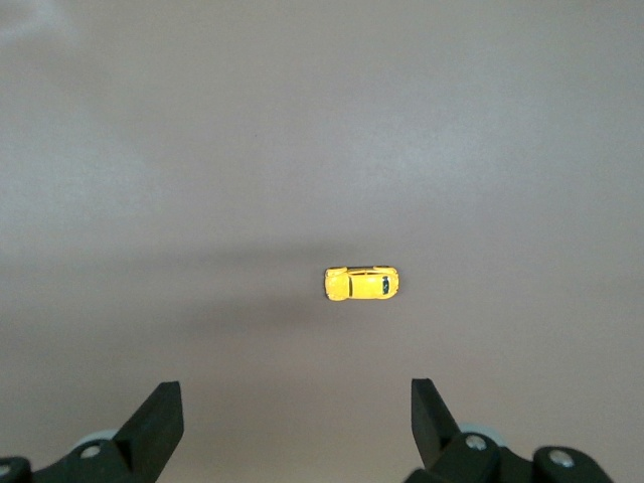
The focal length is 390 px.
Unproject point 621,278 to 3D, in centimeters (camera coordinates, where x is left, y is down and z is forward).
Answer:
(-42.4, 5.0, 55.0)

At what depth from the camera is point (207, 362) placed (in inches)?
24.52

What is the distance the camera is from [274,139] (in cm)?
57.1

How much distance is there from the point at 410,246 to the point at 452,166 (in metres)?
0.128

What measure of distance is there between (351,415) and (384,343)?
0.129m

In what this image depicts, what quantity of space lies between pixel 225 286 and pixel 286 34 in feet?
1.250

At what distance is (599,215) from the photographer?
543 millimetres

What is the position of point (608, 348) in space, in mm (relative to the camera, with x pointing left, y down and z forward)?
(-415, 154, 563)

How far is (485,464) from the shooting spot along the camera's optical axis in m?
0.096

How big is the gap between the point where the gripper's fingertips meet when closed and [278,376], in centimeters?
48.1

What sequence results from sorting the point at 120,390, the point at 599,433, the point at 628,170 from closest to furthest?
1. the point at 628,170
2. the point at 599,433
3. the point at 120,390

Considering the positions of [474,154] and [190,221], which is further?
[190,221]

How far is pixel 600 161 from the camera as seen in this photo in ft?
1.751

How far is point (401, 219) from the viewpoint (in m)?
0.569

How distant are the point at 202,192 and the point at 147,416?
503mm

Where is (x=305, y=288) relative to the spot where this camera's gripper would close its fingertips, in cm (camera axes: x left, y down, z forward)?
(1.8, 0.9, 43.1)

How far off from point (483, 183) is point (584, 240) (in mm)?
165

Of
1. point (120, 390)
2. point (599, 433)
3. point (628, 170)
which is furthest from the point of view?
point (120, 390)

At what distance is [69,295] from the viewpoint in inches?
24.85

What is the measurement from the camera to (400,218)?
569 mm

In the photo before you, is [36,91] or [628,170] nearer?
[628,170]

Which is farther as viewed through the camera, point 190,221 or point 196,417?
point 196,417

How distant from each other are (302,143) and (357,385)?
379 mm

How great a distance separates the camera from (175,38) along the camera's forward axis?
22.28 inches

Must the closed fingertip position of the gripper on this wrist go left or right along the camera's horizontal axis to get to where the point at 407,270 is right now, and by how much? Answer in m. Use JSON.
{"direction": "right", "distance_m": 0.133}

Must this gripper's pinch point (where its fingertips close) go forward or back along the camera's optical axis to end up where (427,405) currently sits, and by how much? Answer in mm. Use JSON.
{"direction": "back", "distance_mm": 37}

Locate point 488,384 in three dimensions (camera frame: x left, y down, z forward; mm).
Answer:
(-249, 215, 586)
